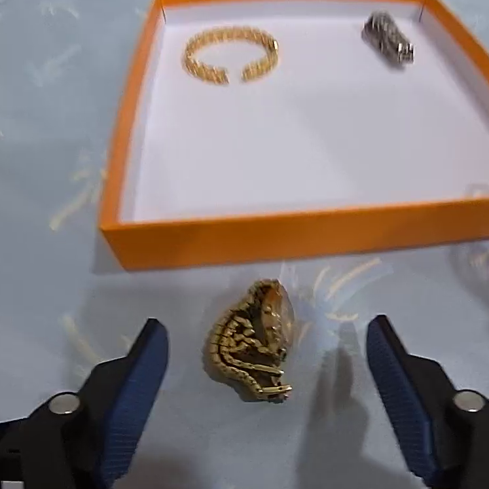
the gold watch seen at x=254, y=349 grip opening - 29 mm
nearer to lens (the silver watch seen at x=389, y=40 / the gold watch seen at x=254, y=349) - the gold watch
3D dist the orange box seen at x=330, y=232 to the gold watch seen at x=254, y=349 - 50 mm
